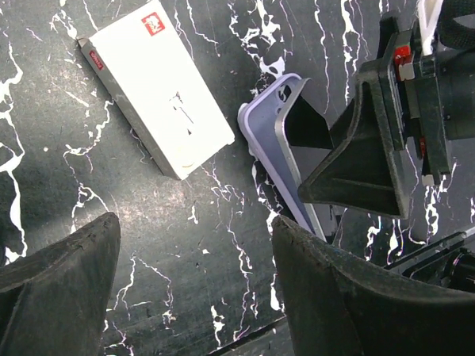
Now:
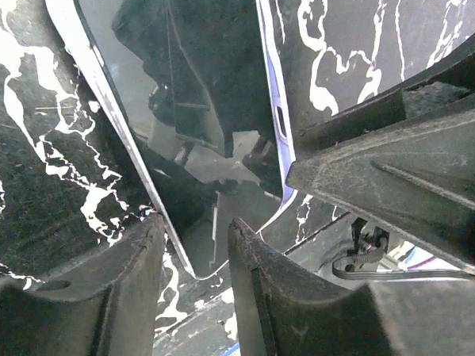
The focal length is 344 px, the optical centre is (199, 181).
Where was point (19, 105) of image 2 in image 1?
[255, 171]
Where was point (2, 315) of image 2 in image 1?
on the gripper
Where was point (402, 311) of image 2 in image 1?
on the gripper
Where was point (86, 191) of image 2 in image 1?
[270, 212]
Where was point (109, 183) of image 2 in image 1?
[278, 210]
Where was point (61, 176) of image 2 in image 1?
[262, 202]
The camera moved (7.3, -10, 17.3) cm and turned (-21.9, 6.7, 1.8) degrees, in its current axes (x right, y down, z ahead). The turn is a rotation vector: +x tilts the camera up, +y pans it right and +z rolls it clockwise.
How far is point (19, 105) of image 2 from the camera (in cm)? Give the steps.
In image 1: (255, 171)
Lens distortion: small
With the camera's turn undone = (255, 171) rotated by (21.9, -6.7, -1.8) degrees = (214, 31)
Shift in x = 214 - 19 = 195 px
Pixels from centre = 214 - 199 = 15 px
Depth = (focal length × move right - pixels from centre × move ahead) / shift = (344 × 7.3 - 15 × 17.3) / 195 = (2511.2 - 259.5) / 195 = 2251.7 / 195 = 11.5 cm
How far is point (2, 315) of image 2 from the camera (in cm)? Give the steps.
In image 1: it moves with the camera, so can't triangulate
Estimated depth ≈ 3.3 cm
